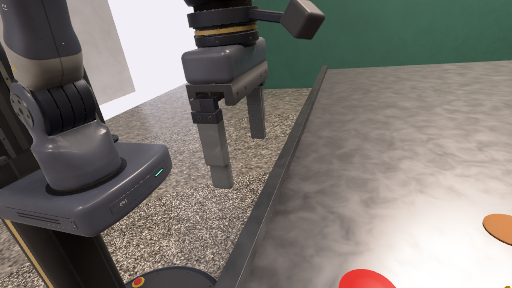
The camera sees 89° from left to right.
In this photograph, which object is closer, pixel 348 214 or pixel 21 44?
pixel 21 44

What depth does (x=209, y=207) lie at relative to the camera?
190.4cm

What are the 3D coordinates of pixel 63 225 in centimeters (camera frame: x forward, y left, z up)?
(51.8, 37.8, -16.0)

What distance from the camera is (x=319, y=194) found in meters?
0.625

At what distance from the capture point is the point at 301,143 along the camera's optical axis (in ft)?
2.880

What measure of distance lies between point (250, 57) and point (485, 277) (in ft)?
1.567

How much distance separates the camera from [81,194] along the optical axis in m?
0.525

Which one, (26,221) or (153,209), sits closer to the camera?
(26,221)

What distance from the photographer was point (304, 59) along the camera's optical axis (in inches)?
172.76

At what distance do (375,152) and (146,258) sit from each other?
1.410 m

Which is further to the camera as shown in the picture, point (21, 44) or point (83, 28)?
point (83, 28)

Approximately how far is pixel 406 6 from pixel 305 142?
12.723ft

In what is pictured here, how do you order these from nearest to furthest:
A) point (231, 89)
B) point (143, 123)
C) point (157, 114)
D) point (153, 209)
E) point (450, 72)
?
point (231, 89), point (450, 72), point (153, 209), point (143, 123), point (157, 114)

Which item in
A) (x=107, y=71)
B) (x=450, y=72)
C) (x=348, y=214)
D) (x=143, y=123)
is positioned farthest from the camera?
(x=107, y=71)

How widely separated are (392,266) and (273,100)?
12.480 ft

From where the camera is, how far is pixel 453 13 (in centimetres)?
353.7

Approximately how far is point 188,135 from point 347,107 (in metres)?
2.392

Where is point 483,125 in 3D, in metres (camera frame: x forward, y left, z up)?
(0.851, -0.735, 0.060)

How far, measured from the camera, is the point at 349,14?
390.9 centimetres

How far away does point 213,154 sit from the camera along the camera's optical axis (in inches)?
9.69

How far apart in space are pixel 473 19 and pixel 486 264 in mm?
4389

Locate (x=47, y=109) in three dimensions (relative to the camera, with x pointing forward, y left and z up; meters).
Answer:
(0.469, 0.371, 0.061)

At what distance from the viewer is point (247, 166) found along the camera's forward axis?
2374 mm
